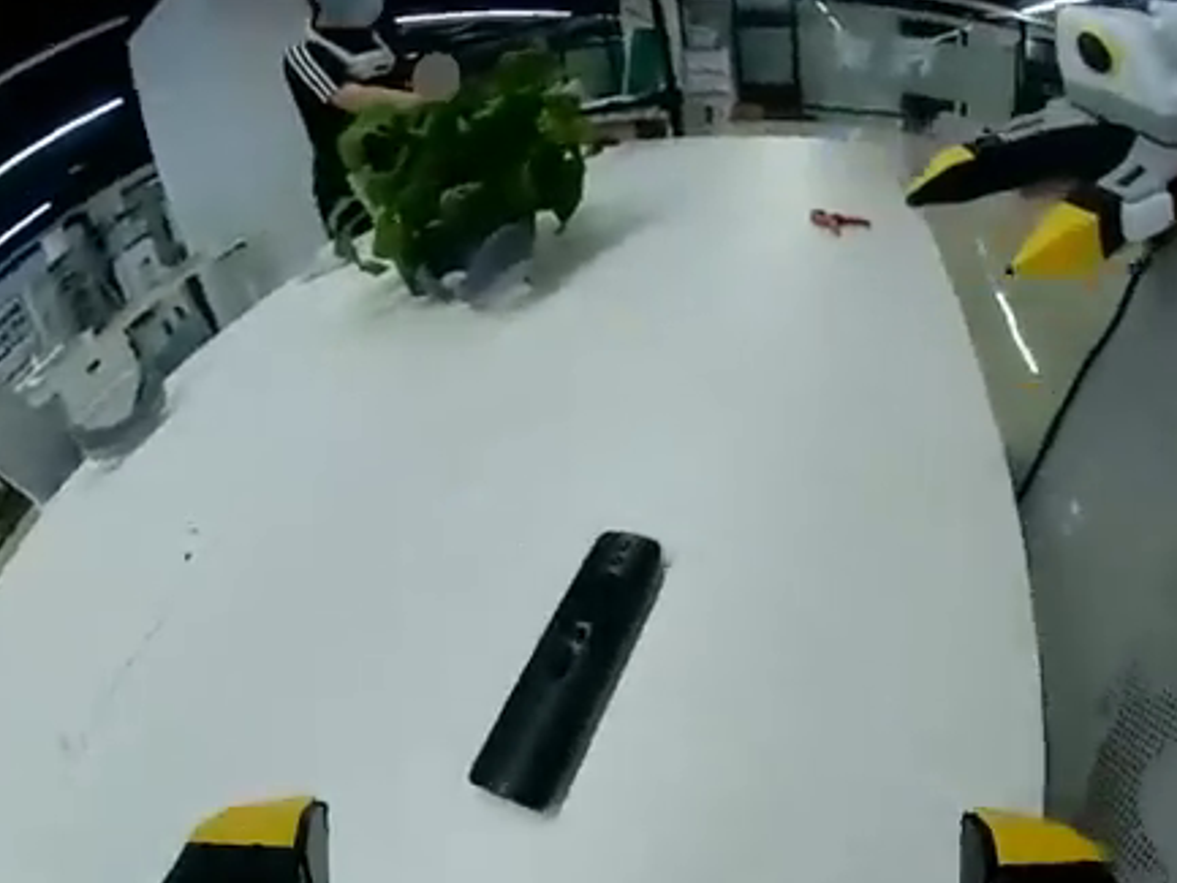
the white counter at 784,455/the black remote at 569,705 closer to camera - the black remote
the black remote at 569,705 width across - 4.1cm
